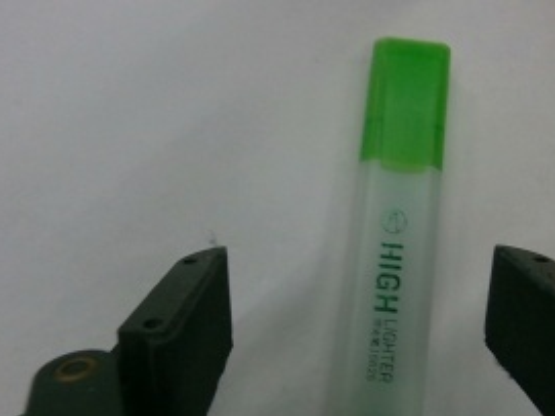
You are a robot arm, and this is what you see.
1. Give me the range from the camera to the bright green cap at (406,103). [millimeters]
Maybe 131 millimeters.
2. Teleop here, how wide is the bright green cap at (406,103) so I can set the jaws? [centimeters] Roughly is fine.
Probably around 2 centimeters.
